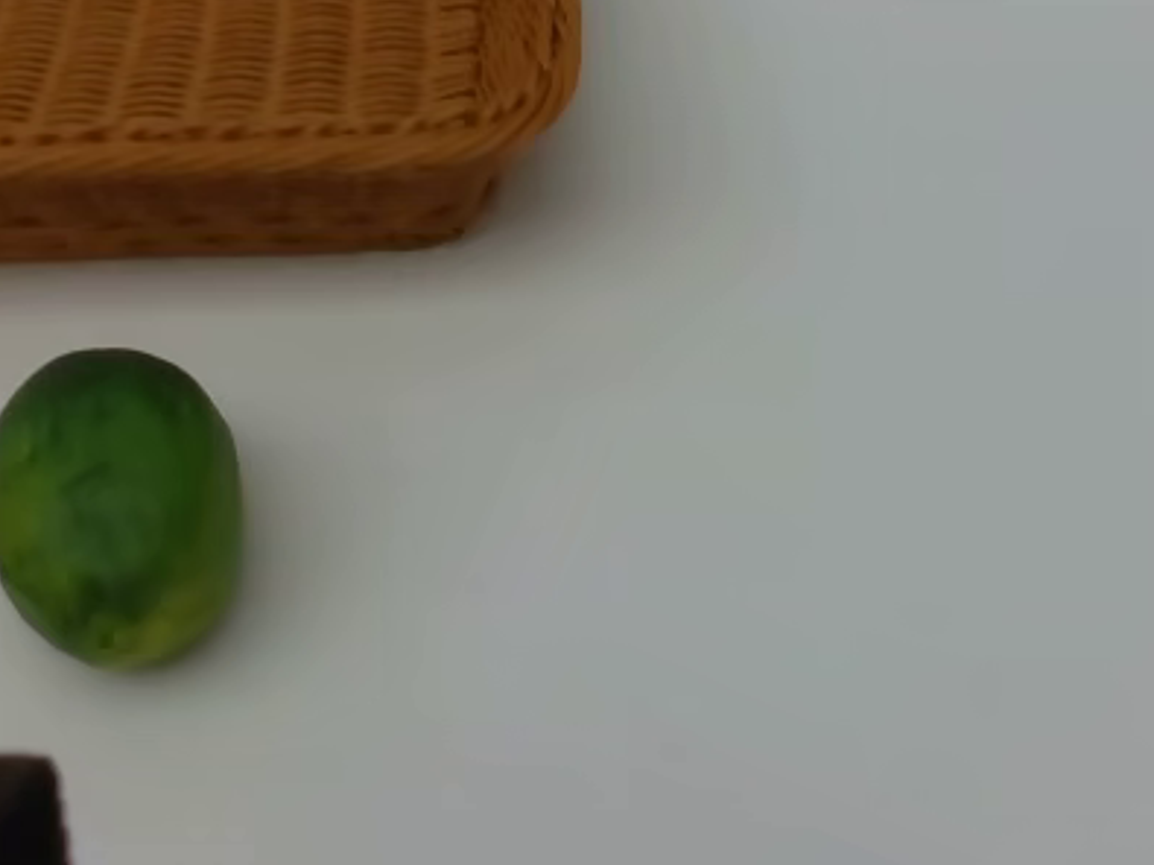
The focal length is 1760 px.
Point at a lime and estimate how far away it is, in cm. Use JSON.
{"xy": [115, 509], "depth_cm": 41.3}
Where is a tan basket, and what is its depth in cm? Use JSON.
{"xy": [103, 208], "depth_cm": 51.6}
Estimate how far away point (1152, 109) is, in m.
0.60
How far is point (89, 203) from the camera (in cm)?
51.1
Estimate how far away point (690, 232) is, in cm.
55.8
